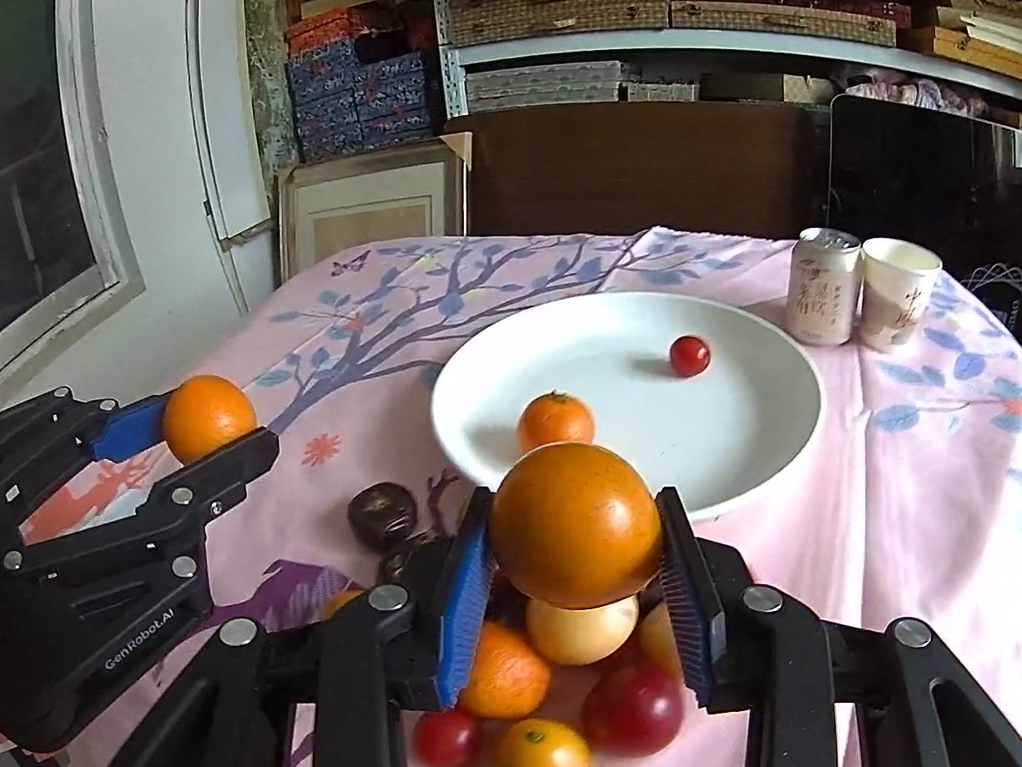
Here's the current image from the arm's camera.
1. Suppose we store range-from-camera for the tangerine at (576,527) and the paper cup. Which gets the minimum of the two ranges, the paper cup or the tangerine at (576,527)?
the tangerine
2. A crop window is centered on the tangerine at (576,527). To re-center it on the paper cup, which way should it slide, right or left?
right
3. Splitting the picture with one vertical line so the paper cup and the tangerine at (576,527) land on different sides, which side gets the paper cup: left or right?
right
4. Does the white oval plate at (715,434) come after or before the image centre in a left-to-right scan?
after
5. Sharing only one half of the picture, left or right, which half would mostly show the white oval plate at (715,434)?
right
